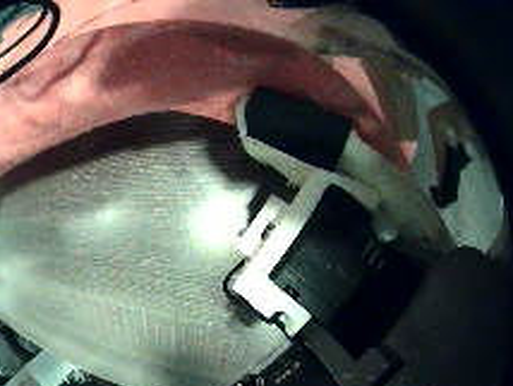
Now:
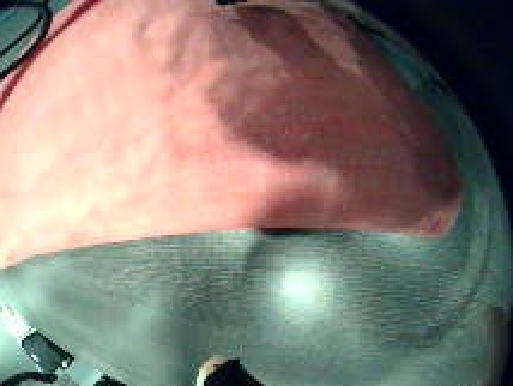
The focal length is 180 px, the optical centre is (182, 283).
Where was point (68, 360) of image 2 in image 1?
[30, 365]
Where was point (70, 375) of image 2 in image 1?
[31, 372]
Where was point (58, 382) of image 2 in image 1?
[16, 380]
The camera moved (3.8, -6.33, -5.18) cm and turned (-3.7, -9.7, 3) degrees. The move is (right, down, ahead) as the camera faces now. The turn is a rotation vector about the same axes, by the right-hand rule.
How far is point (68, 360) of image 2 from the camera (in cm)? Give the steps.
Match in image 1: (30, 365)
Lens distortion: too large to triangulate
Depth by eye ~ 153.6 cm
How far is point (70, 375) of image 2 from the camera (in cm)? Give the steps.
Match in image 1: (31, 372)
Lens distortion: too large to triangulate
Depth by eye ~ 43.7 cm
